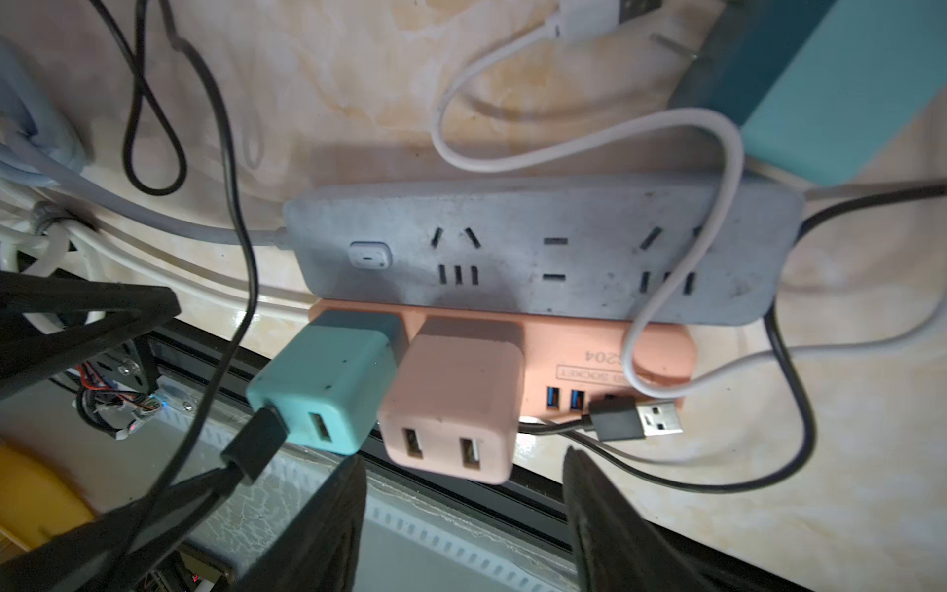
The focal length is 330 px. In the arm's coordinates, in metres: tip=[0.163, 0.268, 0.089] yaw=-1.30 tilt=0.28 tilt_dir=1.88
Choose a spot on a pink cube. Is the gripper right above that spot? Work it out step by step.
Pink cube: pixel (450, 406)
Where the gripper would land: (471, 458)
Offset right in the image: about -0.008 m
Offset up in the image: about 0.014 m
Image right, in the arm's axes = (cos(yaw), sin(yaw)) = (cos(-1.30), sin(-1.30)) = (0.267, -0.964)
Image up, in the arm's axes = (-sin(yaw), cos(yaw)) = (0.964, 0.267)
Move = offset right * image right + offset up * image up = -0.008 * (0.267, -0.964) + 0.014 * (0.964, 0.267) = (0.011, 0.011) m
Goal = tip + move = (0.163, 0.268) + (0.011, 0.011) = (0.174, 0.279) m
Length of the move = sqrt(0.011^2 + 0.011^2) = 0.016 m
Lined up (within 0.02 m)? 0.016 < 0.02, so yes
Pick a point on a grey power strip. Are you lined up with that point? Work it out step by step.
Grey power strip: pixel (538, 257)
Where the gripper would land: (471, 458)
Offset right in the image: about 0.011 m
Offset up in the image: about 0.044 m
Image right, in the arm's axes = (cos(yaw), sin(yaw)) = (cos(-1.30), sin(-1.30)) = (0.267, -0.964)
Image up, in the arm's axes = (-sin(yaw), cos(yaw)) = (0.964, 0.267)
Move = offset right * image right + offset up * image up = 0.011 * (0.267, -0.964) + 0.044 * (0.964, 0.267) = (0.045, 0.001) m
Goal = tip + move = (0.163, 0.268) + (0.045, 0.001) = (0.208, 0.269) m
Length of the move = sqrt(0.045^2 + 0.001^2) = 0.045 m
Lined up (within 0.02 m)? 0.045 >= 0.02, so no
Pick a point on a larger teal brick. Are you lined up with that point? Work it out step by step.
Larger teal brick: pixel (841, 92)
Where the gripper would land: (471, 458)
Offset right in the image: about 0.078 m
Offset up in the image: about 0.091 m
Image right, in the arm's axes = (cos(yaw), sin(yaw)) = (cos(-1.30), sin(-1.30)) = (0.267, -0.964)
Image up, in the arm's axes = (-sin(yaw), cos(yaw)) = (0.964, 0.267)
Move = offset right * image right + offset up * image up = 0.078 * (0.267, -0.964) + 0.091 * (0.964, 0.267) = (0.109, -0.051) m
Goal = tip + move = (0.163, 0.268) + (0.109, -0.051) = (0.272, 0.217) m
Length of the move = sqrt(0.109^2 + (-0.051)^2) = 0.120 m
Lined up (within 0.02 m)? 0.120 >= 0.02, so no
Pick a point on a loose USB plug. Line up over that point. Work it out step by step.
Loose USB plug: pixel (641, 419)
Where the gripper would land: (471, 458)
Offset right in the image: about 0.055 m
Offset up in the image: about -0.010 m (measured in the arm's xy plane; from this camera angle, the point appears above the landing spot)
Image right, in the arm's axes = (cos(yaw), sin(yaw)) = (cos(-1.30), sin(-1.30)) = (0.267, -0.964)
Image up, in the arm's axes = (-sin(yaw), cos(yaw)) = (0.964, 0.267)
Move = offset right * image right + offset up * image up = 0.055 * (0.267, -0.964) + (-0.010) * (0.964, 0.267) = (0.005, -0.056) m
Goal = tip + move = (0.163, 0.268) + (0.005, -0.056) = (0.168, 0.212) m
Length of the move = sqrt(0.005^2 + (-0.056)^2) = 0.056 m
Already lined up (within 0.02 m)? 0.056 >= 0.02, so no
